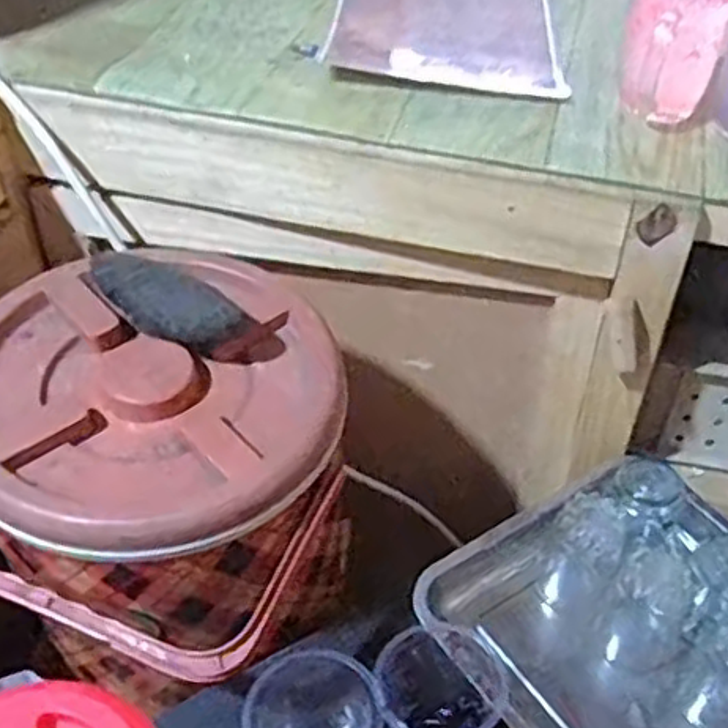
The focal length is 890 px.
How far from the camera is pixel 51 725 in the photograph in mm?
433

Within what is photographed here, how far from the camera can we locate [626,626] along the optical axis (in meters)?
0.705

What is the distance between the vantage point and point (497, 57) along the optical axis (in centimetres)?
82.6

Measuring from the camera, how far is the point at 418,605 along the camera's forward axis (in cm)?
70.6

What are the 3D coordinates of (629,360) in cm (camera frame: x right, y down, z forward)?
(22.6, -0.2, 74.0)

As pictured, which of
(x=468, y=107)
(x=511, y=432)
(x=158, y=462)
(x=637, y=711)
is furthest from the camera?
(x=511, y=432)

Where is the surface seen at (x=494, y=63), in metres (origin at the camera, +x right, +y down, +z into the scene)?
(0.118, -0.264, 0.815)

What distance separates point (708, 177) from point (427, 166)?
0.723 feet

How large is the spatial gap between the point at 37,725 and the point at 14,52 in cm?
58.9

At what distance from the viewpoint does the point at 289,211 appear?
779mm

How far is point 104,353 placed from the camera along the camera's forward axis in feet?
2.198

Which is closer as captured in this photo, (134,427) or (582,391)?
(134,427)

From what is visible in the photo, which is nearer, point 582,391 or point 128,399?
point 128,399

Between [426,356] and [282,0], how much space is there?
0.363 meters

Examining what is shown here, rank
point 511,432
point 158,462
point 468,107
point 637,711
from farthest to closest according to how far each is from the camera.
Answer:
point 511,432 > point 468,107 > point 637,711 > point 158,462

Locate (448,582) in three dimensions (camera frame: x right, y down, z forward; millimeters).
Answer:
(72, 186, 732)

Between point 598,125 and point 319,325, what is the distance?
28.7 cm

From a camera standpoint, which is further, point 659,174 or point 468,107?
point 468,107

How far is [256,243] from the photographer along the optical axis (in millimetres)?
822

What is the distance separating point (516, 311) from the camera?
2.665 ft

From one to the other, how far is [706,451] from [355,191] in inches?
17.68

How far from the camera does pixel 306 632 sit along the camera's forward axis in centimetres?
73.9

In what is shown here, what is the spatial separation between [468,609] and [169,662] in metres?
0.251
